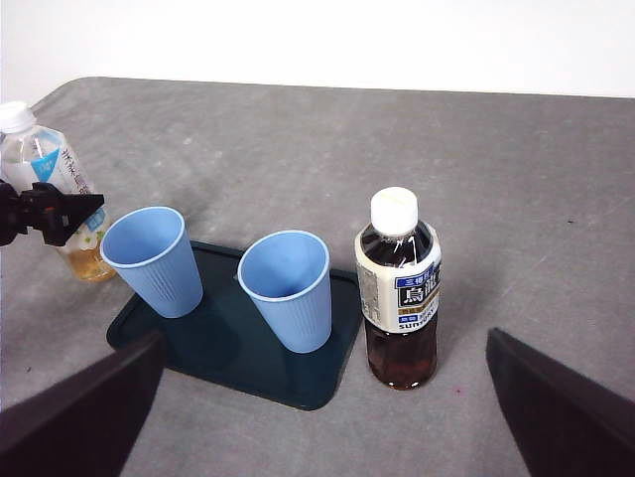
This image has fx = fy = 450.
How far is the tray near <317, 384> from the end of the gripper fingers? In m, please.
roughly 0.32 meters

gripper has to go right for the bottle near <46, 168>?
no

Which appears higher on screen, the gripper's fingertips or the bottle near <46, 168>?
the bottle near <46, 168>

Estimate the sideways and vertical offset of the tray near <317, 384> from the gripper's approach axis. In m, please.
left: 0.01 meters / down: 0.21 meters

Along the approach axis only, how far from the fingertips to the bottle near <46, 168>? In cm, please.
roughly 34 centimeters

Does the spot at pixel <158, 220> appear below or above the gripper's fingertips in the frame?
above

